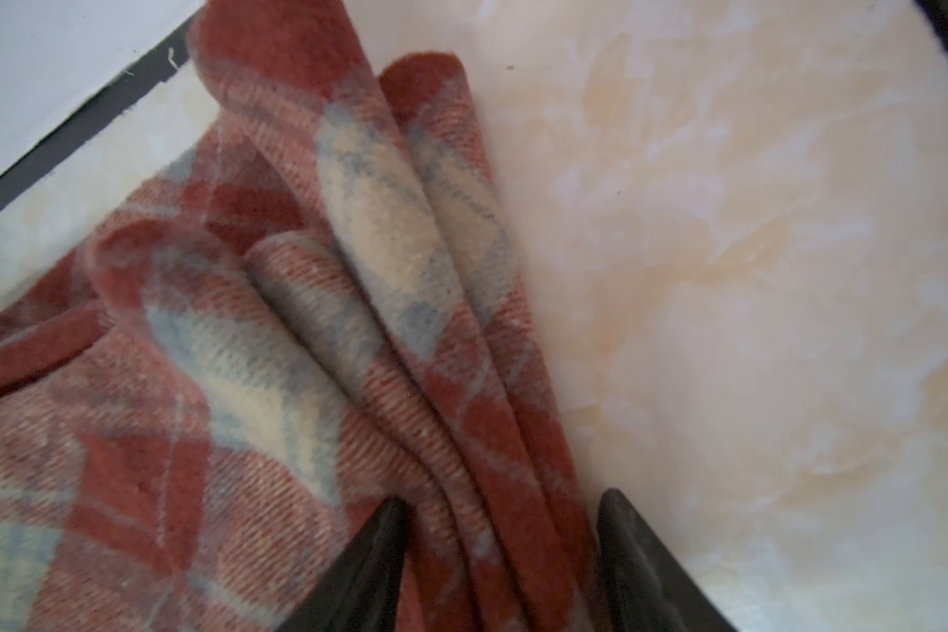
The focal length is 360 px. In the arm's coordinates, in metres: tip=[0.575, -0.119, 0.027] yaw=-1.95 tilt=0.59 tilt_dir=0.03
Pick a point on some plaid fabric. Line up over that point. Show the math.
Plaid fabric: at (270, 358)
Spot straight below the gripper: (507, 520)
Gap right in the image: about -0.052 m
Gap up in the image: about 0.039 m
Image right, in the arm's axes = (cos(yaw), sin(yaw)) = (cos(-1.95), sin(-1.95)) = (-0.370, -0.929)
Image up, in the arm's axes = (-sin(yaw), cos(yaw)) = (0.929, -0.370)
Move = gap right * image right + gap up * image up = -0.052 * (-0.370, -0.929) + 0.039 * (0.929, -0.370) = (0.055, 0.034) m
Target = tip + move = (0.575, -0.119) + (0.055, 0.034) = (0.630, -0.085) m
Length of the move = sqrt(0.055^2 + 0.034^2) = 0.065 m
Lined up already (within 0.02 m)? 0.065 >= 0.02, so no
